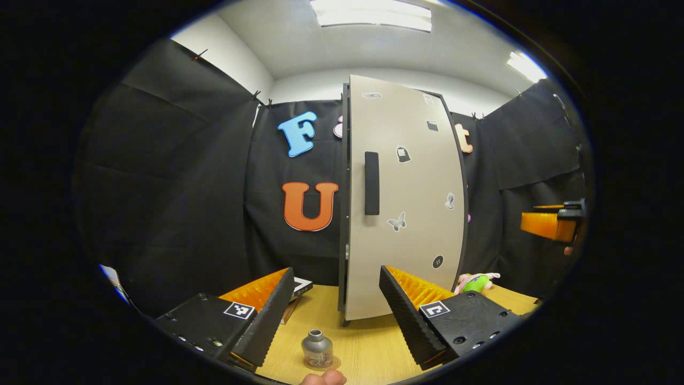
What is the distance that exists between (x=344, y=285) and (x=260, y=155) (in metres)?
0.915

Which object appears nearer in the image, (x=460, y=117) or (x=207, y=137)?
(x=207, y=137)

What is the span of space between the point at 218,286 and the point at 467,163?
1725 mm

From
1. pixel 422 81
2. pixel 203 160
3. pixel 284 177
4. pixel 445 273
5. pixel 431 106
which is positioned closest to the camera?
pixel 445 273

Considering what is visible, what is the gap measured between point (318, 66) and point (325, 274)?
2504 mm

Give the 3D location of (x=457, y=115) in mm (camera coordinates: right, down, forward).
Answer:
(879, -670, 937)

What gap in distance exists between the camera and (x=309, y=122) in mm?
1015

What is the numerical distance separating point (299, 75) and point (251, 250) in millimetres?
2314

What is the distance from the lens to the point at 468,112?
4.008 ft

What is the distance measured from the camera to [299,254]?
821mm

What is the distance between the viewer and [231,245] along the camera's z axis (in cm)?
74.3

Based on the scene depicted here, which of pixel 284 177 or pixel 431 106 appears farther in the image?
pixel 284 177

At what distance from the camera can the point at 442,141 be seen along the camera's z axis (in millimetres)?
435

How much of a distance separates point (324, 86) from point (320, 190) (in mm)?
1569

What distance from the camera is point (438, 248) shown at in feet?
1.270

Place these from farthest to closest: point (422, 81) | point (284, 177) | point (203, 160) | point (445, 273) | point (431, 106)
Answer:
point (422, 81) > point (284, 177) > point (203, 160) > point (431, 106) > point (445, 273)

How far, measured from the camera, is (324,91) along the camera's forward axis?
1590 millimetres

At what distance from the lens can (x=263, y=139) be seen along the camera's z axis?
97.4 cm

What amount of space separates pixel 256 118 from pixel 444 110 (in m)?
1.149

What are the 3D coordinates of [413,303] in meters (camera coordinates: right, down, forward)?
(0.045, 0.078, 0.078)

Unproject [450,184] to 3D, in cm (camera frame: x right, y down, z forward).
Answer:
(31.6, -2.9, 41.8)

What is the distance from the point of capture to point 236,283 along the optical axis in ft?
2.305

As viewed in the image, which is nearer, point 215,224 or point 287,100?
point 215,224
